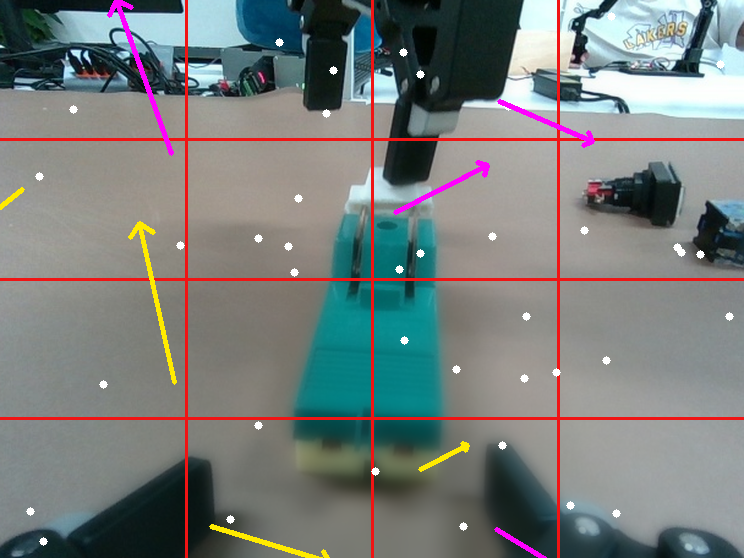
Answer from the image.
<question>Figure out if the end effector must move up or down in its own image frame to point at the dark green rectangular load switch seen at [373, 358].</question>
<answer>In image space, the end effector points at the dark green rectangular load switch seen at [373, 358] after moving up.</answer>
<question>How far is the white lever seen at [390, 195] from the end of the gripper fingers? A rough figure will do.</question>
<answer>The gap between the jaw tips and the white lever seen at [390, 195] is about 0.12 metres.</answer>
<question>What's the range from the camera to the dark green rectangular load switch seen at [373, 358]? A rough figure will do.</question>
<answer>The distance between the lens and the dark green rectangular load switch seen at [373, 358] is 0.15 metres.</answer>
